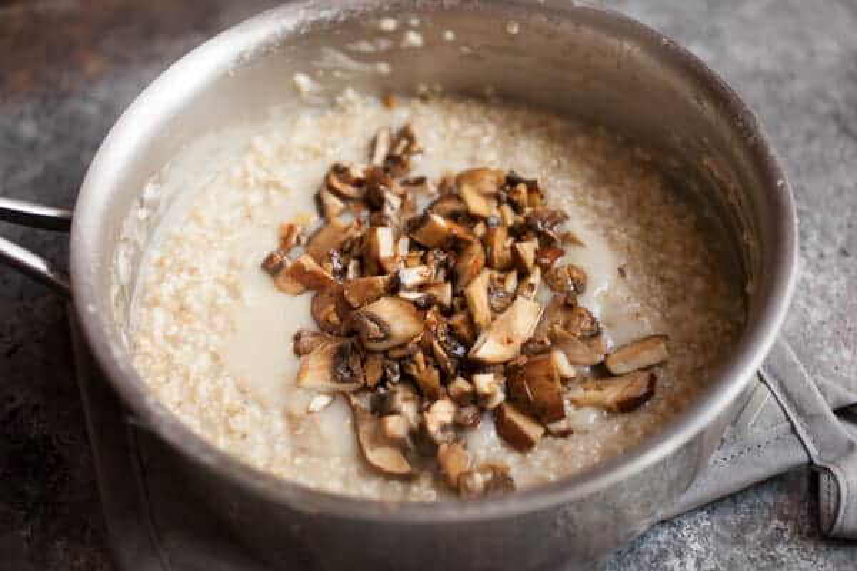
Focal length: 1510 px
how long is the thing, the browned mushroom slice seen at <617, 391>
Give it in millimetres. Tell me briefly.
About 23 millimetres.
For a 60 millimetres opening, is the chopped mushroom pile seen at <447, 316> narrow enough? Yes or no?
No
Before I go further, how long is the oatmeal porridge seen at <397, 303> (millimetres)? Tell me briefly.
Around 177 millimetres long.
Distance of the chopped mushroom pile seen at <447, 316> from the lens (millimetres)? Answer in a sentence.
That's 435 millimetres.
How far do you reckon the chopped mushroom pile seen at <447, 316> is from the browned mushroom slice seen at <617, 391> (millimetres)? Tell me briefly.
Roughly 54 millimetres.
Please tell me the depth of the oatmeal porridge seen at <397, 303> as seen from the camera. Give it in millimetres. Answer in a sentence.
Its depth is about 429 millimetres.
